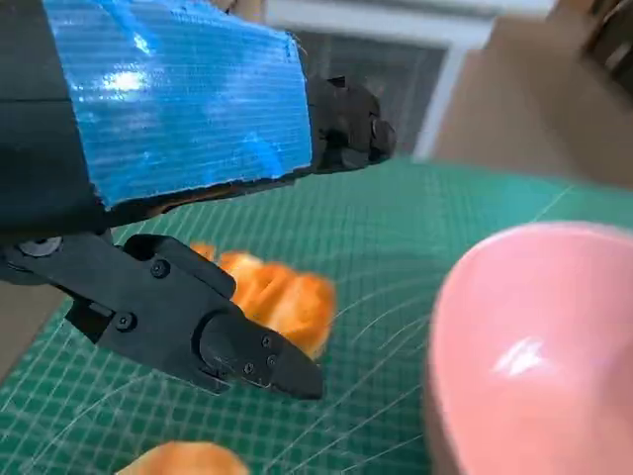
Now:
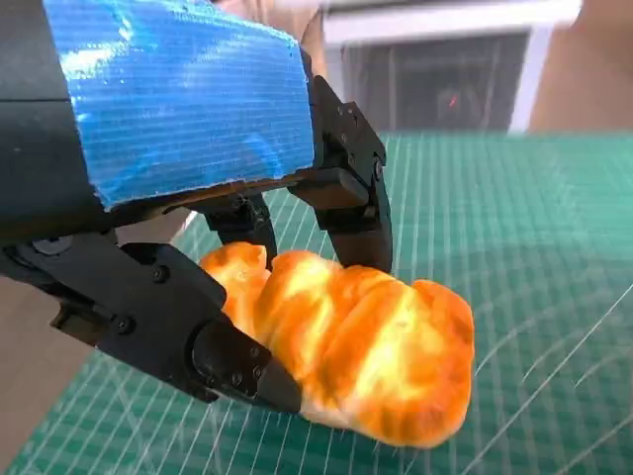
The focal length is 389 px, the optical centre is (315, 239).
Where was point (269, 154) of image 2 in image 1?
moved
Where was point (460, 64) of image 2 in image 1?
[387, 64]
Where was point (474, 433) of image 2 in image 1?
[344, 380]
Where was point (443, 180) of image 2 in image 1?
[351, 192]
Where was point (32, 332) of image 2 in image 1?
out of view
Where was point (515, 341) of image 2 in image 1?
[381, 322]
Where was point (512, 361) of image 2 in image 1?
[377, 335]
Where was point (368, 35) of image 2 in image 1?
[306, 24]
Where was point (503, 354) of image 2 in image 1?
[372, 331]
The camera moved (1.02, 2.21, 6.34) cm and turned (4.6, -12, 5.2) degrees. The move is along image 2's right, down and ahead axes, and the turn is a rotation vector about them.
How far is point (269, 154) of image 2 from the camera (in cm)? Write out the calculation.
Match in image 1: it moved, so can't triangulate
Estimated depth ~ 7.6 cm
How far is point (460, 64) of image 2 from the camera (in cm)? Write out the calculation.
Match in image 1: (387, 64)
Lens distortion: small
Corrected for the turn = (387, 64) rotated by (-4.6, 12, -5.2) degrees = (456, 82)
Disparity in y = 82 - 64 = 18 px
Pixels from centre = 82 - 239 = -157 px
Depth = (focal length * move down - pixels from centre * move ahead) / disparity = (389 * 2.21 - (-157) * 6.34) / 18 = (859.69 - (-995.38)) / 18 = 1855.07 / 18 = 103.1 cm
